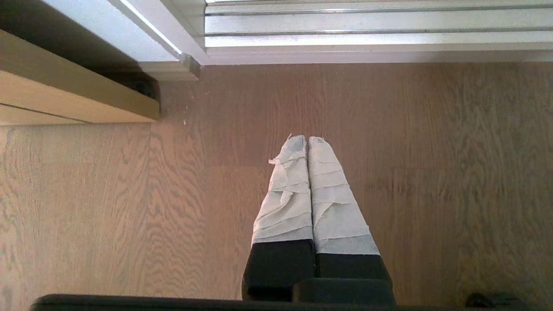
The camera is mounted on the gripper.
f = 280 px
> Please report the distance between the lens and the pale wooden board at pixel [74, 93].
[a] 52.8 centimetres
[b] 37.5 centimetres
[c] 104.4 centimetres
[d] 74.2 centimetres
b
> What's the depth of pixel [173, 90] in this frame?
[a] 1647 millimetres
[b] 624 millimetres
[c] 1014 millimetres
b
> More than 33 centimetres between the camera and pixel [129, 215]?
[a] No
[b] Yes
b
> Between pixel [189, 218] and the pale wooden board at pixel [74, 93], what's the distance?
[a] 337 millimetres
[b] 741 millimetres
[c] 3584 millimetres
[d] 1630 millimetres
a
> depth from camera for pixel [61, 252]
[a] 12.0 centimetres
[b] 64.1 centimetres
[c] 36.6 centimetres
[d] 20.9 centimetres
b
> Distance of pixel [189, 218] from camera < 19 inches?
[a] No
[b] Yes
a
